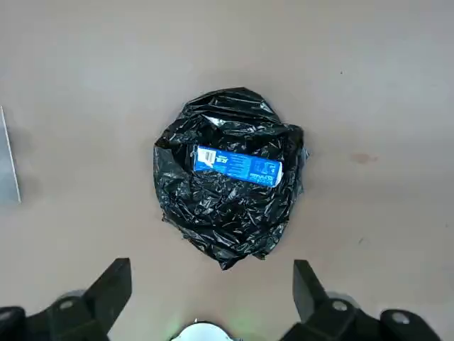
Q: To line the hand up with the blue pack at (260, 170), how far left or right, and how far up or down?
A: right: 68 mm / up: 5 mm
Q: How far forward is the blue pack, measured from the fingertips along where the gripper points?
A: 424 mm
